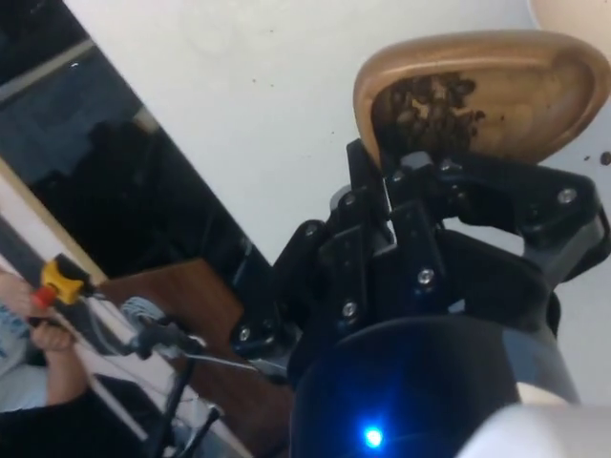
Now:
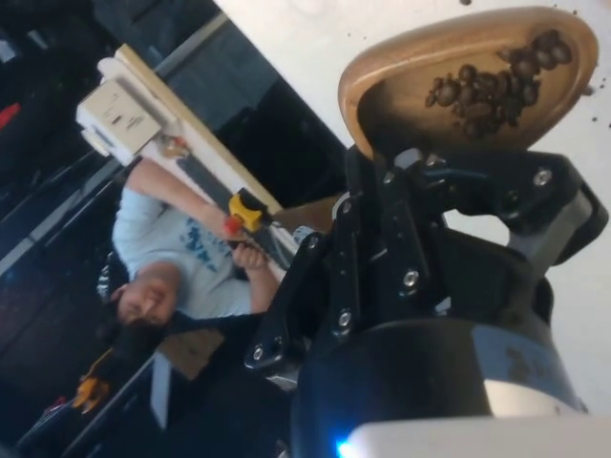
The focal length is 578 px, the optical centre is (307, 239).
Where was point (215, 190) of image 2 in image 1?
[20, 256]
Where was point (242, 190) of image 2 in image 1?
[60, 256]
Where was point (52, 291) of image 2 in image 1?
out of view
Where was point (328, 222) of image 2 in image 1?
[172, 291]
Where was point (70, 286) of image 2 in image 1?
out of view
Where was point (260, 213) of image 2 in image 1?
[81, 282]
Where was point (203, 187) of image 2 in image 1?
[5, 253]
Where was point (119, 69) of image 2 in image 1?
out of view
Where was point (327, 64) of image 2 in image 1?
[219, 110]
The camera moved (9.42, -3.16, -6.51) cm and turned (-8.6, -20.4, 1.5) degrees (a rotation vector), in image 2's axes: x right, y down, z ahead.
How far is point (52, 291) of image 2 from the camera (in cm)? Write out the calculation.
Match in image 1: out of view, so can't triangulate
Estimated depth ≈ 426.5 cm
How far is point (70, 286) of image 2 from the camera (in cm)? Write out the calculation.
Match in image 1: out of view, so can't triangulate
Estimated depth ≈ 429.9 cm
